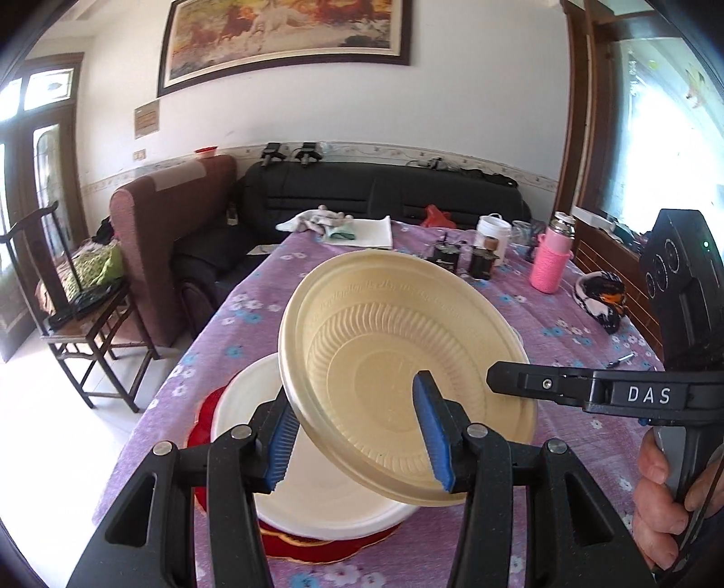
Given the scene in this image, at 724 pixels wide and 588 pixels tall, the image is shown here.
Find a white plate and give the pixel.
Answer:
(317, 489)

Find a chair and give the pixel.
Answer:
(92, 323)

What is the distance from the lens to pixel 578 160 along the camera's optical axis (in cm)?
120.7

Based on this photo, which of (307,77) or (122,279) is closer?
(122,279)

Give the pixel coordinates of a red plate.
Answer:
[290,543]

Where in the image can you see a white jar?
(496, 232)

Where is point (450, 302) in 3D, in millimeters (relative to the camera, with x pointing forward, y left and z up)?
(183, -61, 2)

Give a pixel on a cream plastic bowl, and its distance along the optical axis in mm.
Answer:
(398,358), 169 mm

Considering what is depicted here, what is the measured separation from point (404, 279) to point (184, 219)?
148.2 centimetres

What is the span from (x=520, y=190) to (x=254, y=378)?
2091 millimetres

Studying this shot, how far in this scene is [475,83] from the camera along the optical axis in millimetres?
1286

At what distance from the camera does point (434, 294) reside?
18.3 cm

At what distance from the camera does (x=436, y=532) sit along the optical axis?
0.171 metres

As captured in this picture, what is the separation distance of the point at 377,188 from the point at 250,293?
1282 mm

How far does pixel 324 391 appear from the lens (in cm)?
13.7

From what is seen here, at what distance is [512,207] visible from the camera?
1508 mm

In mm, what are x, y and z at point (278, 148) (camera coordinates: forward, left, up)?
(1554, 532, 1018)

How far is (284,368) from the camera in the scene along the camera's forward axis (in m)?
0.101

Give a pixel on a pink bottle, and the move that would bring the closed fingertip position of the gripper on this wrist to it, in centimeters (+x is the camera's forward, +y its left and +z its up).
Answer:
(554, 258), offset (36.9, -42.9, 13.7)

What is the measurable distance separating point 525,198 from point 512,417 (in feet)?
6.767

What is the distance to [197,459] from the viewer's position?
64mm

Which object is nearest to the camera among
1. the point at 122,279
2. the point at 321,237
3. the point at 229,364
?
the point at 229,364

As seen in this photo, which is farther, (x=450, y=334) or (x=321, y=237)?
(x=321, y=237)
